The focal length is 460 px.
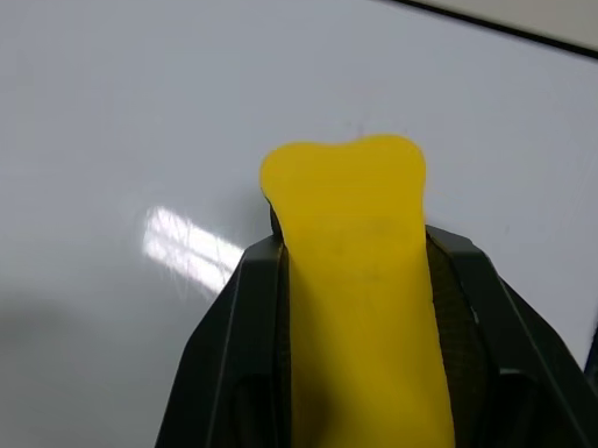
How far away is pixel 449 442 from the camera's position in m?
0.079

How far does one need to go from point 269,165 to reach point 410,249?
37mm

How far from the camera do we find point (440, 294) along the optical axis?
0.282ft

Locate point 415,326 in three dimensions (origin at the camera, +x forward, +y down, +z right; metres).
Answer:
(0.088, 0.020, 0.022)

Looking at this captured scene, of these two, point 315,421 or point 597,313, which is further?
point 597,313

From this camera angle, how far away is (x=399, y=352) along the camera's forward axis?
86mm

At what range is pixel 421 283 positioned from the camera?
0.297ft

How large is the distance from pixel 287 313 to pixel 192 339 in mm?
20

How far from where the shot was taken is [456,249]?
3.30 inches

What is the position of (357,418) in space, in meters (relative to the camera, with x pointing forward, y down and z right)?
(0.082, 0.035, 0.010)

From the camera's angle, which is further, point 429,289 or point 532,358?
point 429,289

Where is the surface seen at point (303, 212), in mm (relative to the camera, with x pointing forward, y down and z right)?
(98, -3, 1)

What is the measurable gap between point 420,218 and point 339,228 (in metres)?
0.017

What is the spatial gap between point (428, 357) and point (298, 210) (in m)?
0.039

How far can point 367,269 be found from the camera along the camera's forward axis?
0.092 m

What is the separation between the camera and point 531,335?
66 mm

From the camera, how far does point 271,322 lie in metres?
0.069

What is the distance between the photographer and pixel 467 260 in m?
0.081

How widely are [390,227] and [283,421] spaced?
4.5 centimetres
